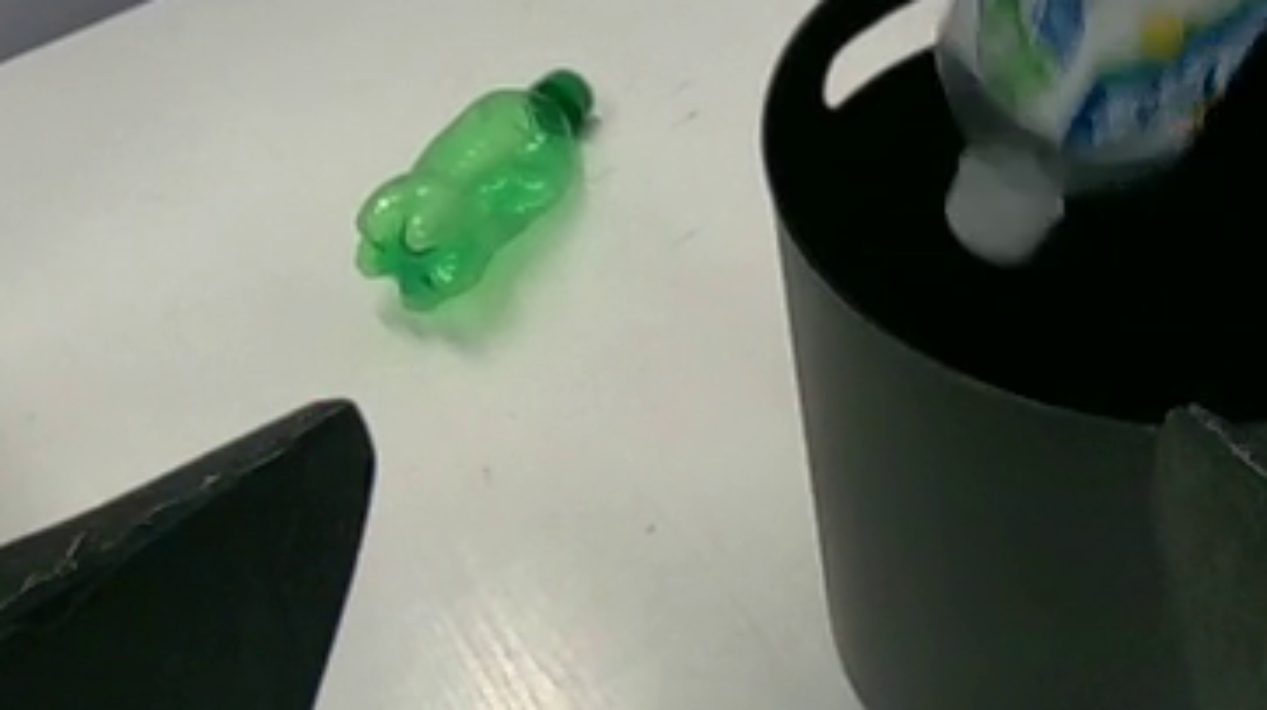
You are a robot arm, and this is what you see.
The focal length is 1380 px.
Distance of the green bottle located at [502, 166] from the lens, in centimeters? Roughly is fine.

66

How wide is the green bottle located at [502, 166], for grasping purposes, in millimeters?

60

